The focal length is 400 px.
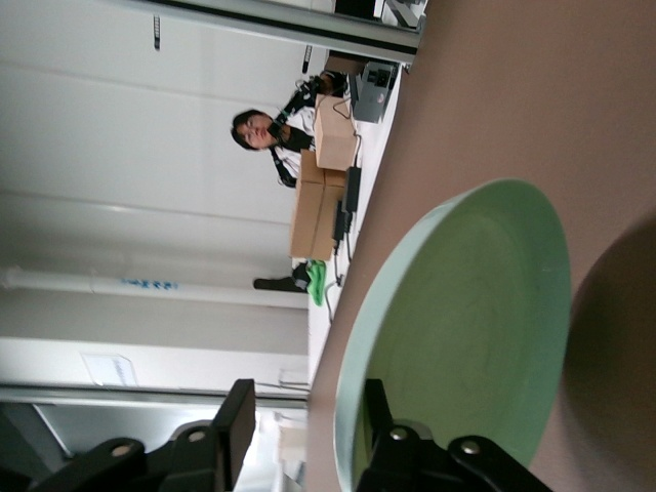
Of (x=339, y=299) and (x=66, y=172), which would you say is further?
(x=66, y=172)

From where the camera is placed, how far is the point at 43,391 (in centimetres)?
127.1

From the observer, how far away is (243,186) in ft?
8.83

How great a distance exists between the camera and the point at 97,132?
8.005ft

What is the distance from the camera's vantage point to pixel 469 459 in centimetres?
10.2

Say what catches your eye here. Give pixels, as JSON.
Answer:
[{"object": "person", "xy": [256, 131]}]

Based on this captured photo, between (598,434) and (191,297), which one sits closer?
(598,434)

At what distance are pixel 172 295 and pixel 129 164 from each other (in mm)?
996

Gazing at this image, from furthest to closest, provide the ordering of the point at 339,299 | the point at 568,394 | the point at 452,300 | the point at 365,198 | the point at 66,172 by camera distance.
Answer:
the point at 66,172 > the point at 339,299 > the point at 365,198 > the point at 568,394 > the point at 452,300

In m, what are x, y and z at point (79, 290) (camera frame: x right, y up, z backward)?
(-1.874, -0.299, -2.933)

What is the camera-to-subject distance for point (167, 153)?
8.321 feet

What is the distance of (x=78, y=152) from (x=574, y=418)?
2.96m

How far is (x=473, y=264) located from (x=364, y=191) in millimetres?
702

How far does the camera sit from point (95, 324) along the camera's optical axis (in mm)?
2781

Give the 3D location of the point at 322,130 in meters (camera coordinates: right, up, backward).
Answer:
(-0.023, 0.312, -1.034)

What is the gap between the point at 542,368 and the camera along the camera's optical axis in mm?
224

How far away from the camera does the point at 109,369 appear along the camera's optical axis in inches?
112.13

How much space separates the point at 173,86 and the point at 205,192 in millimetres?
693
